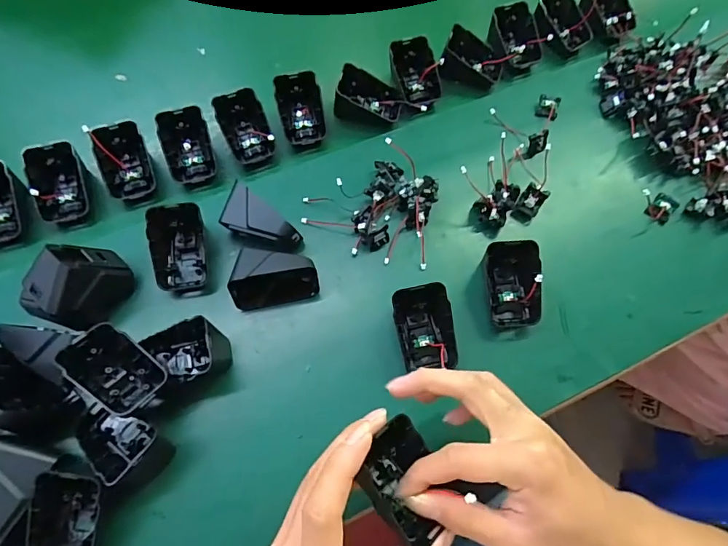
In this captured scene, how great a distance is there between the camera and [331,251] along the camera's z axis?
0.401 metres

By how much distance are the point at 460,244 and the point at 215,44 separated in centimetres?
61.4

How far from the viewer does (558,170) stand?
44.6 cm

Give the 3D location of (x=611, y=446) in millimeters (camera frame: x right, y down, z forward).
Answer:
(562, 394, 1007)

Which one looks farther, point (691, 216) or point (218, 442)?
point (691, 216)

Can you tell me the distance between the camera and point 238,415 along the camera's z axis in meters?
0.344

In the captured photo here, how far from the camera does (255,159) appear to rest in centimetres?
43.5

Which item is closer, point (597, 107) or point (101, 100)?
point (597, 107)

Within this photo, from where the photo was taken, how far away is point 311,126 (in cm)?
45.0

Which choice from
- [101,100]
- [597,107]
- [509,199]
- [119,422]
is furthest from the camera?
[101,100]

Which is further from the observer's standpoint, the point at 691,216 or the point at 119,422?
the point at 691,216

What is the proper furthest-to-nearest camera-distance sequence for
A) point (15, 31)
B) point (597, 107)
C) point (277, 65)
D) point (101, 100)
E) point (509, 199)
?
point (277, 65) → point (101, 100) → point (15, 31) → point (597, 107) → point (509, 199)

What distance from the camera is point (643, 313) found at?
38.3 centimetres

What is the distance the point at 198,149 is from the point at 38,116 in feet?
1.586

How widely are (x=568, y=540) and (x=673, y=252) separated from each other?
0.993ft

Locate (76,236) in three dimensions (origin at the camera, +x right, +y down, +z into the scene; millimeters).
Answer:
(-264, -33, 408)

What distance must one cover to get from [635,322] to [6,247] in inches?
21.77

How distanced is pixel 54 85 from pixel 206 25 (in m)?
0.256

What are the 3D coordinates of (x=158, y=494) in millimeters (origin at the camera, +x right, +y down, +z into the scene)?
(-148, 160, 320)

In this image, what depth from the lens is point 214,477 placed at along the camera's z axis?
328 mm

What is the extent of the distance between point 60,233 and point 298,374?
257mm

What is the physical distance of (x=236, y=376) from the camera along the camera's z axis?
354 millimetres

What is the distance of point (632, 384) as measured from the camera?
0.863 m
